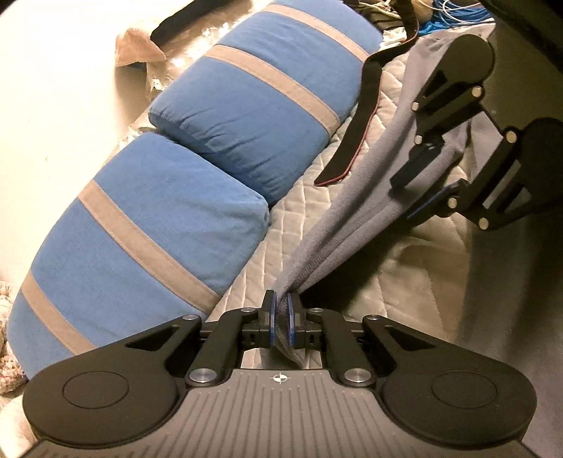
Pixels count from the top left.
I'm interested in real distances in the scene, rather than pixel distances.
(1) What distance separates the spot at [298, 273] from the spot at [95, 345]?
Solution: 377 mm
(2) Which one's nearer, the spot at [298, 273] or the spot at [198, 426]?
Solution: the spot at [198, 426]
(3) hey which is further back, the spot at [461, 290] or the spot at [343, 326]
Solution: the spot at [461, 290]
(4) Say the depth of the spot at [221, 296].
Solution: 427 mm
(5) Please compute the straight-line distance between the spot at [198, 426] and the spot at [65, 253].
Solution: 451 mm
(6) Straight-line distance, the spot at [221, 296] to the spot at [343, 326]?
Solution: 364 mm
(7) I'm checking: the spot at [95, 345] further than 200 mm from the camera? (yes/no)
Solution: yes
